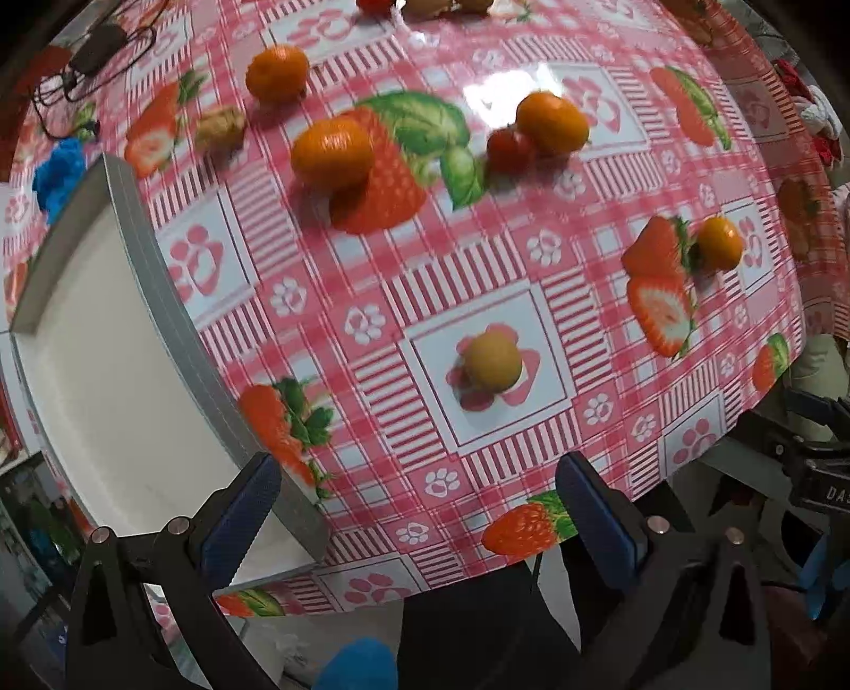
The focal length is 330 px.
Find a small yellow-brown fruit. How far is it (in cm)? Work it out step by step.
Pixel: (491, 358)
Edges: (476, 336), (510, 387)
Apparent size = sqrt((510 - 476)^2 + (387 - 336)^2) = 61 px
Real size: about 2.7 cm
Distance = focal length * real size / apparent size = 330 * 2.7 / 61 = 14.6 cm
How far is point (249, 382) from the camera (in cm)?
15.7
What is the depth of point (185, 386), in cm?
12.0
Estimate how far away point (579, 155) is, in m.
0.136
